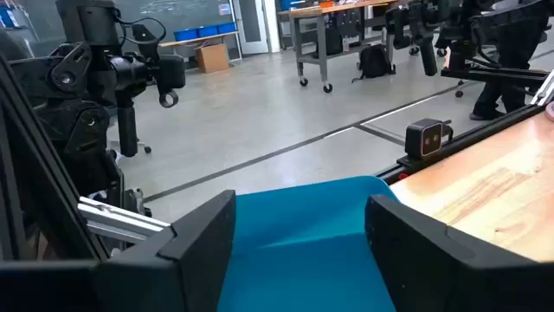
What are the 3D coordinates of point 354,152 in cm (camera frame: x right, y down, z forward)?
(54.5, -1.7, 194.0)

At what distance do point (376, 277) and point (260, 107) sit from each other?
283.8cm

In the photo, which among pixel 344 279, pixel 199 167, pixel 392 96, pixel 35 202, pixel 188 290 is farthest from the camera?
pixel 392 96

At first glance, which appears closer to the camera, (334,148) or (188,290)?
(188,290)

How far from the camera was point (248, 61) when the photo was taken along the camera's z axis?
16.629 feet

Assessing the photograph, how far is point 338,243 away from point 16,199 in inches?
10.68

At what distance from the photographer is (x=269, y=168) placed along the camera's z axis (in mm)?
1903

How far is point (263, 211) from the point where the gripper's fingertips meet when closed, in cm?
18.6

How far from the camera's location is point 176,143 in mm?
2486

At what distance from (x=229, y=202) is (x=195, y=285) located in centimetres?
3.2

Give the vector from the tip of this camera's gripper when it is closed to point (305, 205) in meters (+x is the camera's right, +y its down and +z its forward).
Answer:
(0.020, 0.035, 0.183)

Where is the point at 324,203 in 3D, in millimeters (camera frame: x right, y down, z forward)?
(50, 51, 292)

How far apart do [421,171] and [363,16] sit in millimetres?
3465

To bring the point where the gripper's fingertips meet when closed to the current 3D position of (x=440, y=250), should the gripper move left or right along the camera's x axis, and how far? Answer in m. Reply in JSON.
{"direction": "right", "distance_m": 0.027}

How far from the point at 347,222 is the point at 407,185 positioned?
13.3 cm

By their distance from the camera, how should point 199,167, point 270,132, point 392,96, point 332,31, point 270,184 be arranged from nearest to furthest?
point 270,184
point 199,167
point 270,132
point 392,96
point 332,31

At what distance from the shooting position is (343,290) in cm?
25.5

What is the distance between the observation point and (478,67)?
2.352 ft

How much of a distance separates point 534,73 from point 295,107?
2275 millimetres

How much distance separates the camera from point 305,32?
3.273m

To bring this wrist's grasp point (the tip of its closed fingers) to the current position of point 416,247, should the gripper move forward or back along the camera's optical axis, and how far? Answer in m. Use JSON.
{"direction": "back", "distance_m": 0.037}

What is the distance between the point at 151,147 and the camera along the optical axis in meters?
2.468

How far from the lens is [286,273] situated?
0.275m

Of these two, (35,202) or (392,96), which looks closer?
(35,202)

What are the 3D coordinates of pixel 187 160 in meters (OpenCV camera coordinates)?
(-0.673, 0.048, 2.137)

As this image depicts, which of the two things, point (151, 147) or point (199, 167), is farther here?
point (151, 147)

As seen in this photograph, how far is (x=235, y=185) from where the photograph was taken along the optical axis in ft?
5.844
